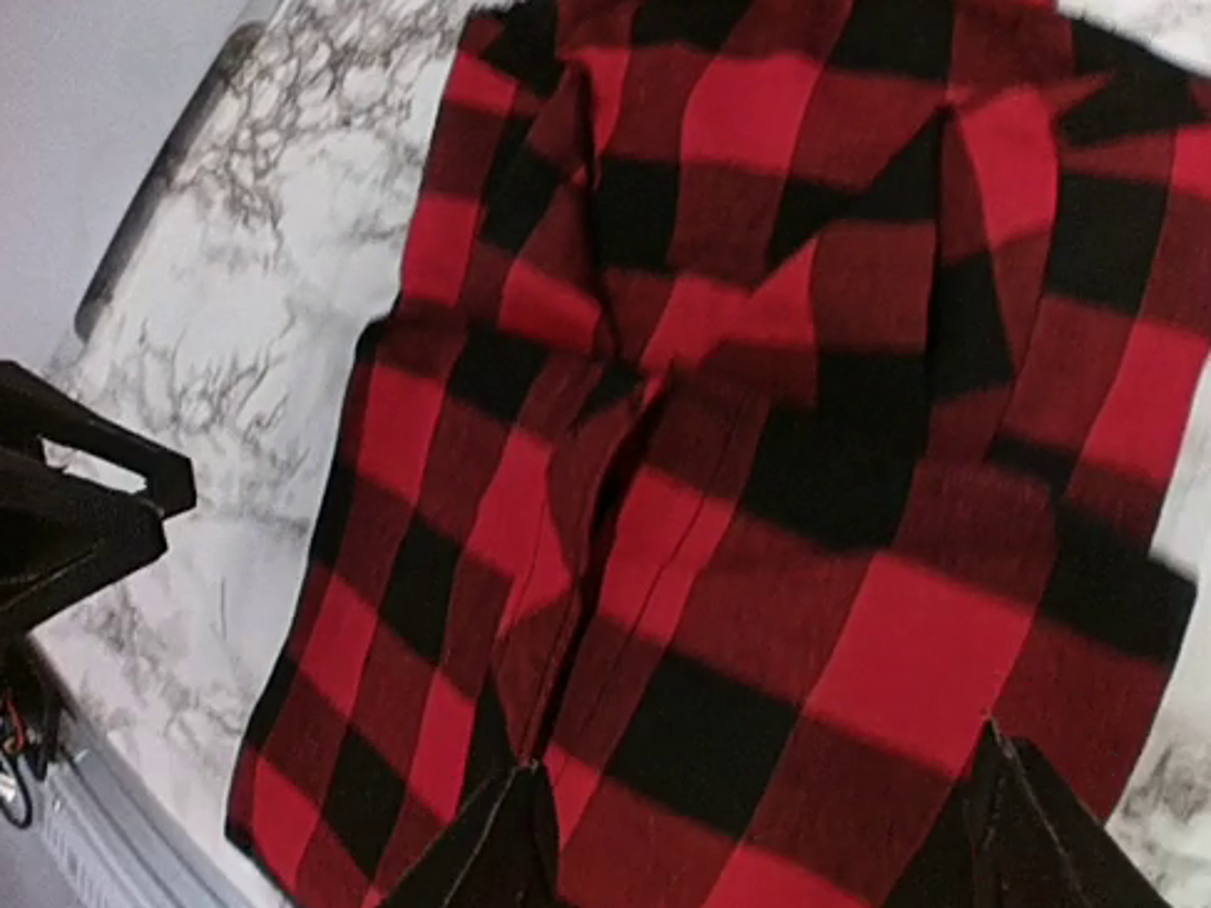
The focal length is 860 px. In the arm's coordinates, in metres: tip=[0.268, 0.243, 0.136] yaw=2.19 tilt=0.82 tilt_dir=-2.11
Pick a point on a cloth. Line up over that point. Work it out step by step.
Cloth: at (772, 389)
Spot straight below the gripper: (907, 712)
Error right in the image: about -0.038 m
Error up in the image: about 0.084 m
Image right, in the arm's axes = (cos(yaw), sin(yaw)) = (cos(2.19), sin(2.19)) = (-0.580, 0.814)
Image up, in the arm's axes = (-sin(yaw), cos(yaw)) = (-0.814, -0.580)
Move = error right * image right + error up * image up = -0.038 * (-0.580, 0.814) + 0.084 * (-0.814, -0.580) = (-0.046, -0.080) m
Goal = tip + move = (0.268, 0.243) + (-0.046, -0.080) = (0.222, 0.163) m
Length of the move = sqrt((-0.046)^2 + (-0.080)^2) = 0.092 m
Lined up before moving (within 0.02 m)? 0.092 >= 0.02, so no
